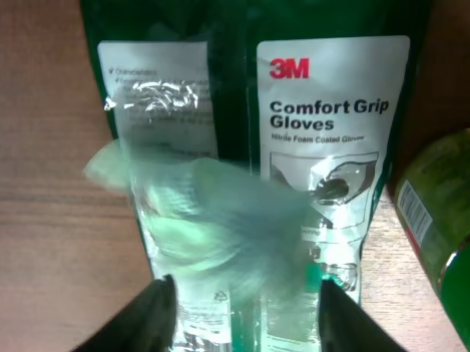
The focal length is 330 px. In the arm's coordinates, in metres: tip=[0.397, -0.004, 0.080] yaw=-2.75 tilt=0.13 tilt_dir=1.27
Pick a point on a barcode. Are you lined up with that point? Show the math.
Barcode: pixel (415, 214)
Where the gripper would land: (246, 209)
Gap right in the picture ≈ 0.070 m
Gap up in the picture ≈ -0.002 m
Picture right, in the arm's axes = (cos(yaw), sin(yaw)) = (cos(-2.75), sin(-2.75)) = (-0.924, -0.382)
Picture up, in the arm's axes = (-sin(yaw), cos(yaw)) = (0.382, -0.924)
Move = gap right · picture right + gap up · picture up = 0.070 · (-0.924, -0.382) + (-0.002) · (0.382, -0.924) = (-0.065, -0.025) m
New position = tip + move = (0.397, -0.004) + (-0.065, -0.025) = (0.332, -0.029) m
Length of the move = √((-0.065)² + (-0.025)²) = 0.070 m
Lined up (within 0.02 m)? 0.070 ≥ 0.02, so no
